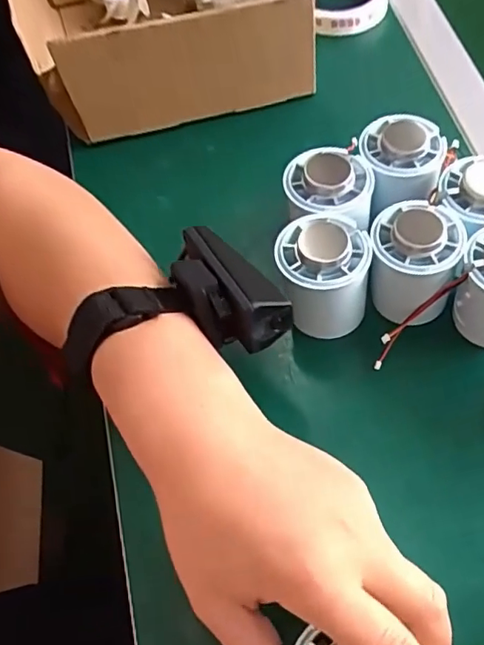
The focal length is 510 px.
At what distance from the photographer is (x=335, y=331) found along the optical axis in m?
0.330

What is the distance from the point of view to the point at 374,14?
0.520 meters

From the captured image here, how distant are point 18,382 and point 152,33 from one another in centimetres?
63.5

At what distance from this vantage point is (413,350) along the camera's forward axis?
0.330 metres

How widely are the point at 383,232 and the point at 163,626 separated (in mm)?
253

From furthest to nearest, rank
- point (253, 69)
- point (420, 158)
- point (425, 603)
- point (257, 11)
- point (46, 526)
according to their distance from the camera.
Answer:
point (46, 526), point (253, 69), point (257, 11), point (420, 158), point (425, 603)

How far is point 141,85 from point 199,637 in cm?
42.6

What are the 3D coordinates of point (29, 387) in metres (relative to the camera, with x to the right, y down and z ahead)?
(-0.329, 0.123, 0.923)

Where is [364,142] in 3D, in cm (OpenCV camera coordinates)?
(8.3, -10.8, 35.8)

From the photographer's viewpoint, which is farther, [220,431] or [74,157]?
[74,157]

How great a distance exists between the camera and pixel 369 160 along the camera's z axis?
350 mm

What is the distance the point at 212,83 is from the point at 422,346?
10.70 inches

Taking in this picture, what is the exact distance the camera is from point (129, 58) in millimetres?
472

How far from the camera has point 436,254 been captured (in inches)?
11.64

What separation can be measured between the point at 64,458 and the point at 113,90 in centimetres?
65.0

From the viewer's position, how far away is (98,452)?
967mm

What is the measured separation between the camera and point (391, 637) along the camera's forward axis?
0.157 metres

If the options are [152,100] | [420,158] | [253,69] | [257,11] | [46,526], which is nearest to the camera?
[420,158]

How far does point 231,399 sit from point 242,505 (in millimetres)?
57

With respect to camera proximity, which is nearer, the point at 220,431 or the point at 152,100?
the point at 220,431

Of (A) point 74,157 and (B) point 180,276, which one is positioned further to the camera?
(A) point 74,157

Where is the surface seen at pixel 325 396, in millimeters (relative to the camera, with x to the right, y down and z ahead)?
(57, 51, 339)

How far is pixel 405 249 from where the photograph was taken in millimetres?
300
